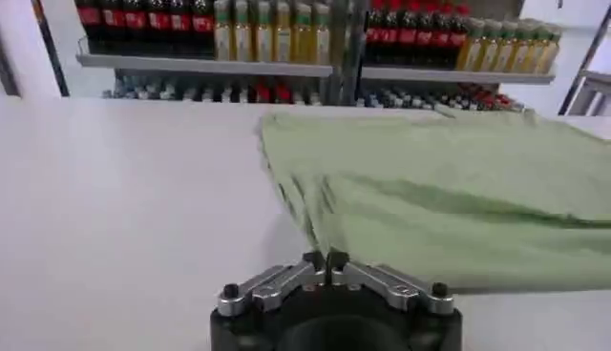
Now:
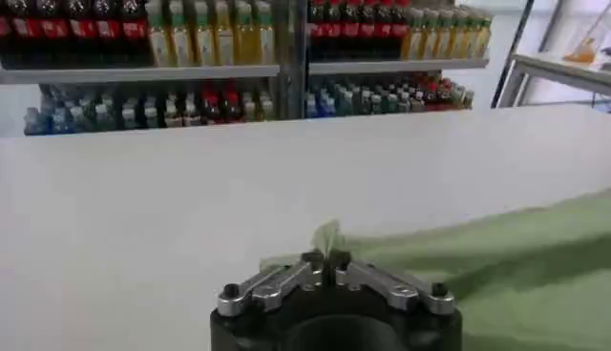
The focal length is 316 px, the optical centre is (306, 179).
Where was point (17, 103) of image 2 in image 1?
[95, 85]
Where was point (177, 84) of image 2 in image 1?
[233, 79]
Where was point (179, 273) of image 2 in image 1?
[231, 215]
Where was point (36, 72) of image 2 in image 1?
[114, 57]
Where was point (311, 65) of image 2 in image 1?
[364, 69]
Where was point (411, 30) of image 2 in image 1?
[471, 41]
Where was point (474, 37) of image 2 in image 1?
[539, 52]
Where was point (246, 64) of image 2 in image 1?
[301, 63]
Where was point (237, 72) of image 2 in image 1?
[291, 70]
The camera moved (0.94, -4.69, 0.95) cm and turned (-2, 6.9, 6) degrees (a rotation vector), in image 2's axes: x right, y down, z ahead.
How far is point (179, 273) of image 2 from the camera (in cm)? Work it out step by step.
Same point in image 1: (231, 215)
Lens distortion: small
Corrected for the turn = (231, 215) rotated by (2, -6.9, -6) degrees = (194, 215)
Parallax in y = 215 - 273 = -58 px
Pixels from centre = 215 - 179 = 36 px
Depth = (focal length * move down - pixels from centre * move ahead) / parallax = (316 * (-4.69) - 36 * 0.95) / (-58) = (-1482.04 - 34.2) / (-58) = -1516.24 / (-58) = 26.1 cm
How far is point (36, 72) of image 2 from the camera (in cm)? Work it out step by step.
Same point in image 1: (114, 57)
Lens distortion: small
Corrected for the turn = (114, 57) rotated by (2, -6.9, -6) degrees = (40, 58)
Parallax in y = 58 - 72 = -14 px
Pixels from centre = 58 - 179 = -121 px
Depth = (focal length * move down - pixels from centre * move ahead) / parallax = (316 * (-4.69) - (-121) * 0.95) / (-14) = (-1482.04 - (-114.95)) / (-14) = -1367.09 / (-14) = 97.6 cm
